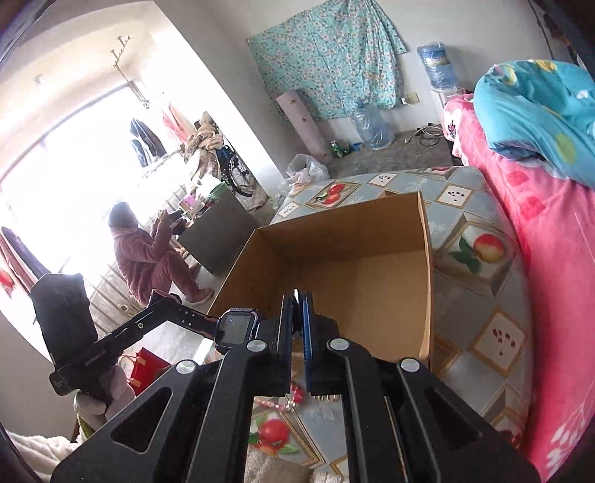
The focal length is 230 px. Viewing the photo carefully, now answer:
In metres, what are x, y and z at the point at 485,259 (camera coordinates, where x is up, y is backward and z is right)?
(-0.021, -0.246, 0.276)

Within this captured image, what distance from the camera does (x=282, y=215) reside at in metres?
0.687

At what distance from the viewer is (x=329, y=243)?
0.398m

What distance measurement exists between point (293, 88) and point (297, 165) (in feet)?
2.592

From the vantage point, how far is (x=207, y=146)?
6.345 feet

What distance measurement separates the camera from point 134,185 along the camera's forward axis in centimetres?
205.1

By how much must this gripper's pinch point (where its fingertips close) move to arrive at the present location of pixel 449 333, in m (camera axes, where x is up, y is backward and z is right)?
(-0.073, -0.094, 0.192)

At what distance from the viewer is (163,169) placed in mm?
2324

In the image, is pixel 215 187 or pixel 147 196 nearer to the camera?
pixel 215 187

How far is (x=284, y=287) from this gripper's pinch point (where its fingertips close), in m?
0.325

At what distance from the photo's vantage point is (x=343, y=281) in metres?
0.383

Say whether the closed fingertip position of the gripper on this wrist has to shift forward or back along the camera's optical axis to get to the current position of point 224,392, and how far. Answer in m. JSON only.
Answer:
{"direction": "back", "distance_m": 0.072}

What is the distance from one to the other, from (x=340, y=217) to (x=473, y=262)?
0.729 feet

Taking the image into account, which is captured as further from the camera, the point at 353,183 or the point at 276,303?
the point at 353,183

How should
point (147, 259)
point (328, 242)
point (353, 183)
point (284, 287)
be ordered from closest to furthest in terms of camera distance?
point (328, 242), point (284, 287), point (353, 183), point (147, 259)

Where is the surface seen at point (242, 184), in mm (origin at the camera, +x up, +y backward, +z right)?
(648, -2336, -559)

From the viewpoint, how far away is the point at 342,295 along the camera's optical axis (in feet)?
1.193

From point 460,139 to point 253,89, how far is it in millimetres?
1873

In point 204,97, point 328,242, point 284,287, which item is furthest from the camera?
point 204,97

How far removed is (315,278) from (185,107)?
8.672ft

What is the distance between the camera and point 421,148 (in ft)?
4.855

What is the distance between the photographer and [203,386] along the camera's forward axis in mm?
66

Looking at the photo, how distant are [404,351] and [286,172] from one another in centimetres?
190.4

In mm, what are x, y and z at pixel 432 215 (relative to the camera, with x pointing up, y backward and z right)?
(56, -367, 255)

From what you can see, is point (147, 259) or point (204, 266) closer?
point (147, 259)

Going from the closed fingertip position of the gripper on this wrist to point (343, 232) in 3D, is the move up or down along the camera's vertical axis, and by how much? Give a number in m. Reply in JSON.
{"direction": "up", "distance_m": 0.059}

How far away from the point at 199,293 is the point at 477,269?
158.6 cm
